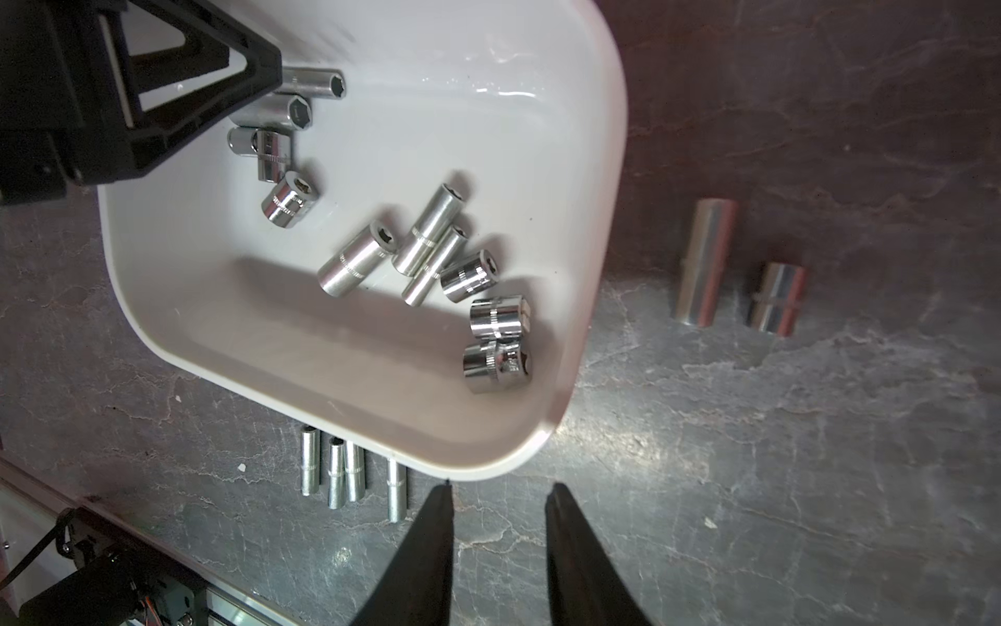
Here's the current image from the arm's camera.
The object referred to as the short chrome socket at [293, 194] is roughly 3 centimetres long.
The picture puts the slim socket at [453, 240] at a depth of 18 centimetres.
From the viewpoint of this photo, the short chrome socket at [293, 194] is 21 centimetres away.
